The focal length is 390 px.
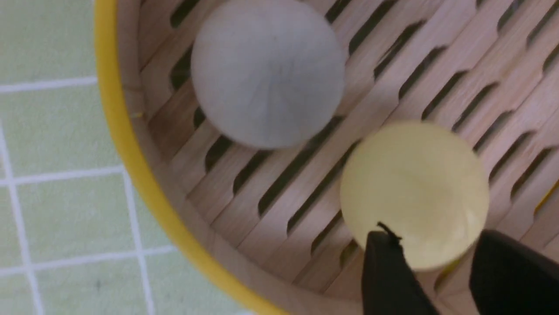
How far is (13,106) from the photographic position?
0.172m

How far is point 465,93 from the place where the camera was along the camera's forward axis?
7.07 inches

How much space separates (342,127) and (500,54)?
0.268 ft

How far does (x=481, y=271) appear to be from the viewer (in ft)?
0.354

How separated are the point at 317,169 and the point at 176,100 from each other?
6.5 centimetres

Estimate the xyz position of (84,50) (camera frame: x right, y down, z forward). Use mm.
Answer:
(-86, -49, 174)

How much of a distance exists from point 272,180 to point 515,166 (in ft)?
0.385

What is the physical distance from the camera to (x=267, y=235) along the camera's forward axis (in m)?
0.170

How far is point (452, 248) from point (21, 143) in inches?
7.11

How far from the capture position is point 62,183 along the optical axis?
179mm

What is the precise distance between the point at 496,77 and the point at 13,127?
21.7cm

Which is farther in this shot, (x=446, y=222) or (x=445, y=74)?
(x=445, y=74)

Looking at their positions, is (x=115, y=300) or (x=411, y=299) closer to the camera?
(x=411, y=299)

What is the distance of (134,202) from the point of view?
7.27 inches

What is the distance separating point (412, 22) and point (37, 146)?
0.173 m

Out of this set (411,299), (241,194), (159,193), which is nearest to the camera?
(411,299)

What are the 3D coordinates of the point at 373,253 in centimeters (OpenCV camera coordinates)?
(2.4, 2.4, 10.3)

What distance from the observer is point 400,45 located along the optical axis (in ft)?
0.568

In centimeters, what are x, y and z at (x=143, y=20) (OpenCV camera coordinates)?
(-5.2, -5.3, 14.9)

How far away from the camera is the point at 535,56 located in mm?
183

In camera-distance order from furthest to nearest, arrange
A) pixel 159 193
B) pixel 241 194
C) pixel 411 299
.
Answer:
pixel 241 194 → pixel 159 193 → pixel 411 299

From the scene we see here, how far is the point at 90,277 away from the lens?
7.35 inches

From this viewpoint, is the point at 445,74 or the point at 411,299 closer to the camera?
the point at 411,299
